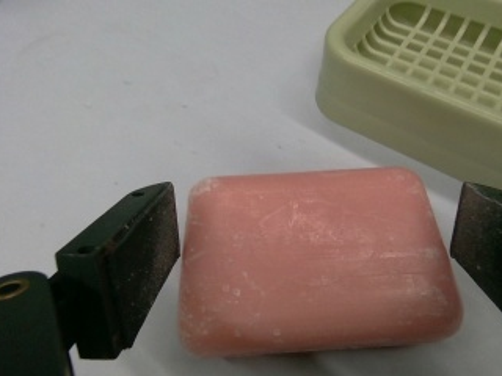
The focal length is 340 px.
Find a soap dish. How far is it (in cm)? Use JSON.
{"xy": [472, 82], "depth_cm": 15.0}
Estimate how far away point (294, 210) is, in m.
0.102
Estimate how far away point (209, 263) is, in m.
0.094
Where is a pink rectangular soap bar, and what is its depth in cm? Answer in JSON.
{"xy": [316, 273], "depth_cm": 8.5}
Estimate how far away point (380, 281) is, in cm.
9.0
